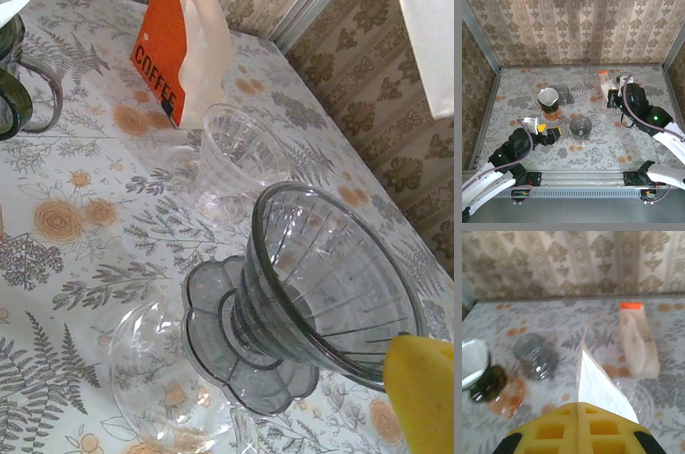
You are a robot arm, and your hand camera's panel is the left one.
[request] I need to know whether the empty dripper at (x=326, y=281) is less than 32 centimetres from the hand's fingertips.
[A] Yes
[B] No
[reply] A
